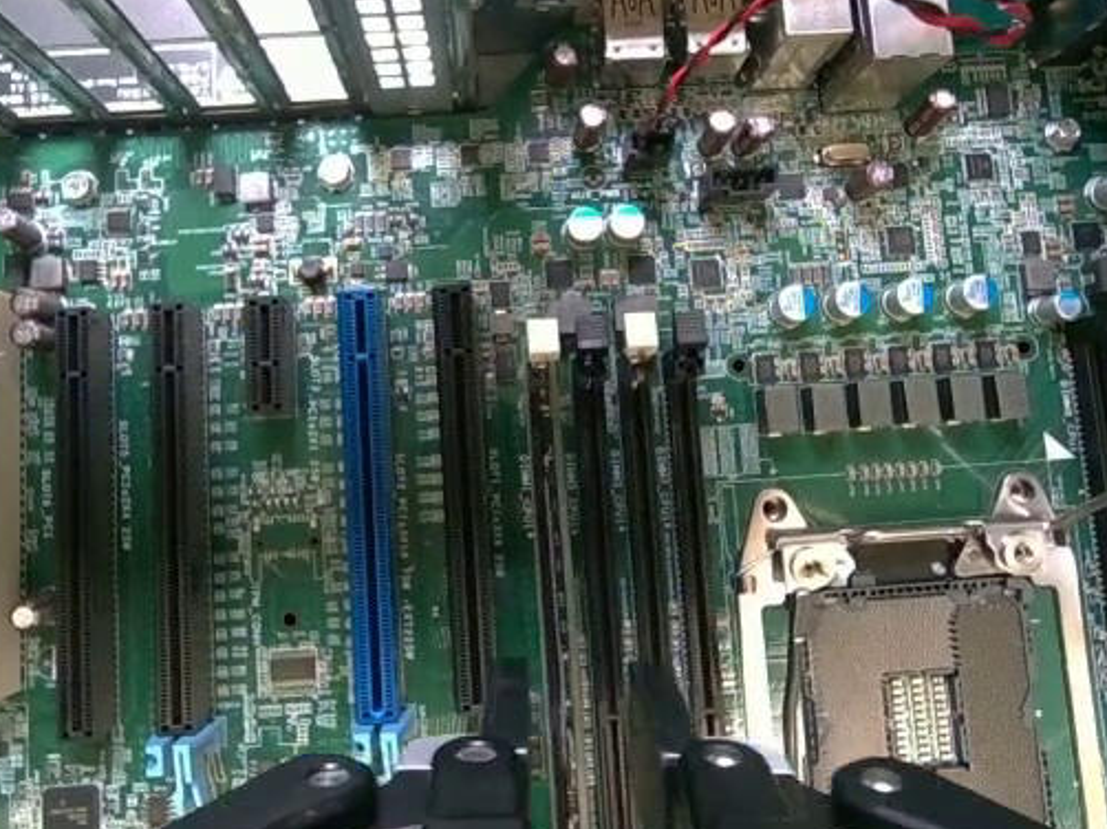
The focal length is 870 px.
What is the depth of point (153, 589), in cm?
18.6
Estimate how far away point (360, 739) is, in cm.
17.4
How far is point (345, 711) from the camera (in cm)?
18.6
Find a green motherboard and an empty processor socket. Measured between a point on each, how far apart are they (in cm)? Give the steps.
Green motherboard: pixel (248, 547), depth: about 19.0 cm
Empty processor socket: pixel (911, 680), depth: about 18.7 cm
Gap across the image: about 14.8 cm
Depth gap = 19.0 - 18.7 = 0.3 cm
Straight-line distance = sqrt(gap across the image^2 + depth gap^2) = sqrt(14.8^2 + 0.3^2) = 14.8 cm
